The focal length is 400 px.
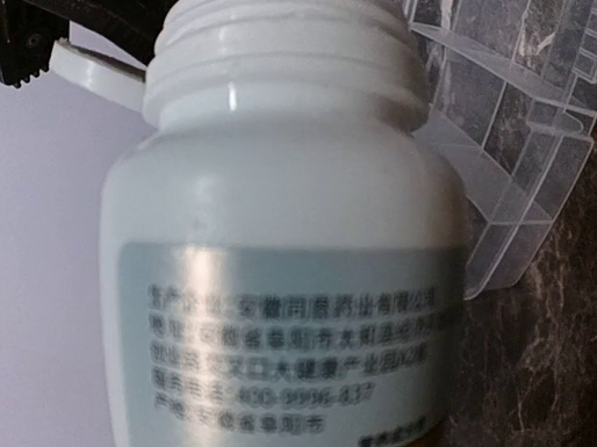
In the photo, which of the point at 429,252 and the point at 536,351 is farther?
the point at 536,351

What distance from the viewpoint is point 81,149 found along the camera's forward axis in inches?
16.82

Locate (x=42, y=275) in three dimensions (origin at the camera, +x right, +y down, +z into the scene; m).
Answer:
(-0.316, 0.062, 0.419)

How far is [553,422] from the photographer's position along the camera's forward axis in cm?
6.9

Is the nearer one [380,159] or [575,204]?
[380,159]

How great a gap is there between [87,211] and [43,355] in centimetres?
20.2

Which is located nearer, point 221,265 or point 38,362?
point 221,265

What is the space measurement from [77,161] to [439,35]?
44.5cm

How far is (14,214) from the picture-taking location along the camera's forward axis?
402mm

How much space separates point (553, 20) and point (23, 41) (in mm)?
170

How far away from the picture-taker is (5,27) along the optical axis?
0.102 metres

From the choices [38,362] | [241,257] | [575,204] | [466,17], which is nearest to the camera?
[241,257]

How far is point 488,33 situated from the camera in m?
0.090

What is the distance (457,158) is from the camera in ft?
0.360

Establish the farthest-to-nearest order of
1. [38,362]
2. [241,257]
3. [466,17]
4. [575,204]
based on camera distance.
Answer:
1. [38,362]
2. [466,17]
3. [575,204]
4. [241,257]

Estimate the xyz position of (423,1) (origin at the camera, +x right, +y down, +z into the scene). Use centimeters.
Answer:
(4.4, -7.6, 11.8)

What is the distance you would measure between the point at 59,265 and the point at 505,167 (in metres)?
0.486

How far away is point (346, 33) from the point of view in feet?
0.143

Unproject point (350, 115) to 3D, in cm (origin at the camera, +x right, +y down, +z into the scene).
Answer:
(0.6, -1.2, 4.4)

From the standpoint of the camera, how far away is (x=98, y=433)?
0.451 m

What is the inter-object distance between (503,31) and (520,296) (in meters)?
0.065

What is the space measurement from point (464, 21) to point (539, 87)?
38mm

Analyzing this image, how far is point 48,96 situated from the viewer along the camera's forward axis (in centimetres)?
40.4
